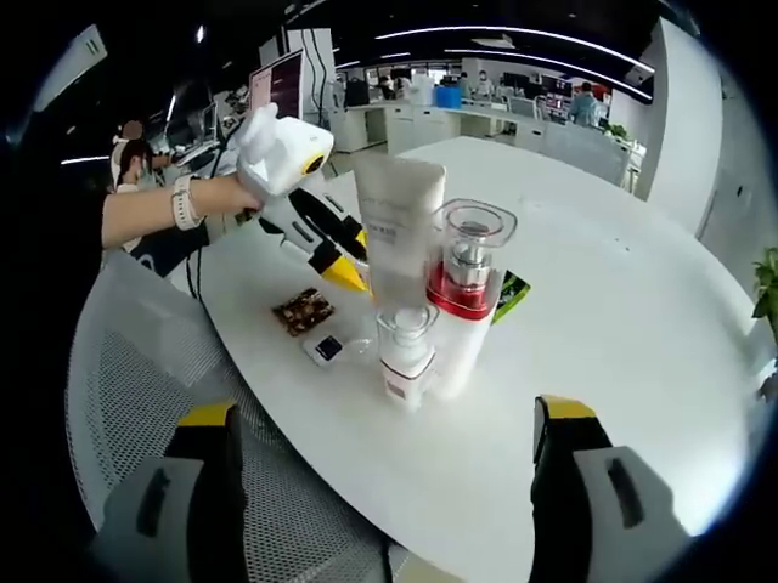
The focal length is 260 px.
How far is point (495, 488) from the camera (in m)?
0.15
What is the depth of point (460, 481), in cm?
15.6
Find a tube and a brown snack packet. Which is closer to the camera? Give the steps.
Tube: at (399, 231), depth ≈ 13.9 cm
Brown snack packet: at (304, 309), depth ≈ 29.9 cm
Depths: 13.9 < 29.9
Closer to the camera: tube
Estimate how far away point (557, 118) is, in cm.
275.6
